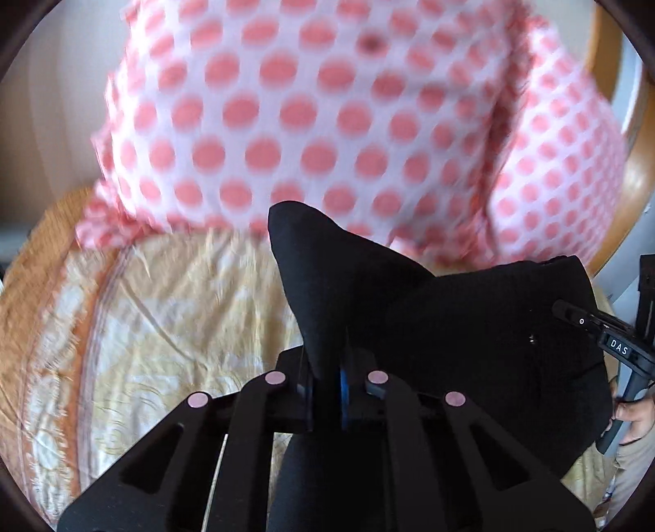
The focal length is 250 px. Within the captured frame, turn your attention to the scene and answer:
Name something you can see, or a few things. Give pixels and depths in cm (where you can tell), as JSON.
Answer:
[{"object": "wooden headboard", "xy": [630, 123]}, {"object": "black pants", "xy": [470, 327], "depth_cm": 14.8}]

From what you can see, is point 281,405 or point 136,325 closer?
point 281,405

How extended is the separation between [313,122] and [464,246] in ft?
0.69

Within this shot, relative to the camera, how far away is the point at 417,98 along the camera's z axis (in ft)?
0.58

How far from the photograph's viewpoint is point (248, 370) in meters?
0.15

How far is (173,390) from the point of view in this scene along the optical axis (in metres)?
0.13

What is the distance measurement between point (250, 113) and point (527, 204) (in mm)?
354

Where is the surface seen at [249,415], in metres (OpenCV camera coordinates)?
(-0.022, 0.042, 0.061)

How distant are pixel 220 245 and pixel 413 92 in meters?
0.22

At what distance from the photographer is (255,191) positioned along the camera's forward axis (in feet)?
0.67

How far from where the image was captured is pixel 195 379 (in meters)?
0.14

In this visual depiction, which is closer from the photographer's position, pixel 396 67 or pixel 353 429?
pixel 353 429

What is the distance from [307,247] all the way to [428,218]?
0.17 m

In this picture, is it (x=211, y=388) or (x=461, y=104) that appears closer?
(x=211, y=388)

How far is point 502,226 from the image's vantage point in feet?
0.95

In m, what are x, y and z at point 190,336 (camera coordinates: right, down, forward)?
(-0.098, 0.049, 0.157)

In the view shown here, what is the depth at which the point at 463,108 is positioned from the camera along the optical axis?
7.38 inches

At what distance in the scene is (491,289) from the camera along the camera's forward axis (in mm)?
168
